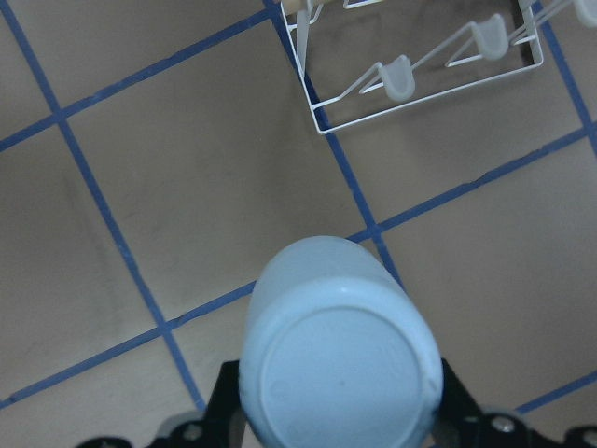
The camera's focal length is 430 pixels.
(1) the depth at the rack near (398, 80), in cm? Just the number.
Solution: 27.9
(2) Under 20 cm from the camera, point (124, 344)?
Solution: no
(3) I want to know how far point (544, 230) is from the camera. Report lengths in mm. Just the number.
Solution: 443
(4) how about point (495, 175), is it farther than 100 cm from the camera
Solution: no
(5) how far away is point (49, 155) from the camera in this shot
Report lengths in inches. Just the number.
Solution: 17.2
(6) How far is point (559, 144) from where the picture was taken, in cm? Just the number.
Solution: 43.5
